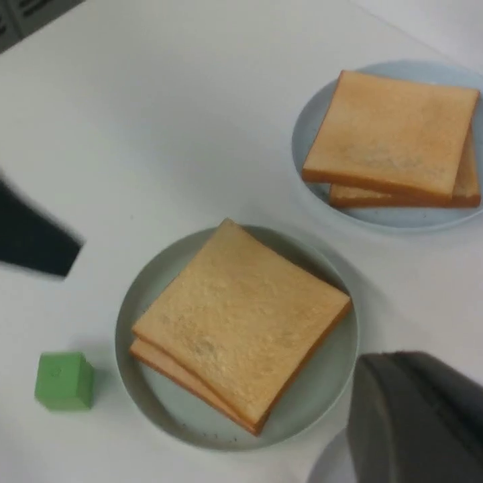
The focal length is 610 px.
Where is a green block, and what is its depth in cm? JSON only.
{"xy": [64, 373], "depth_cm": 46.4}
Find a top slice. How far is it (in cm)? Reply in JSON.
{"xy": [390, 141], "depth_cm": 50.3}
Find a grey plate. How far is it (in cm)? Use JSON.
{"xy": [172, 408], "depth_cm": 46.4}
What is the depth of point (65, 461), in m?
0.464
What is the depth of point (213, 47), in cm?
66.2
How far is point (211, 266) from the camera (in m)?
0.467
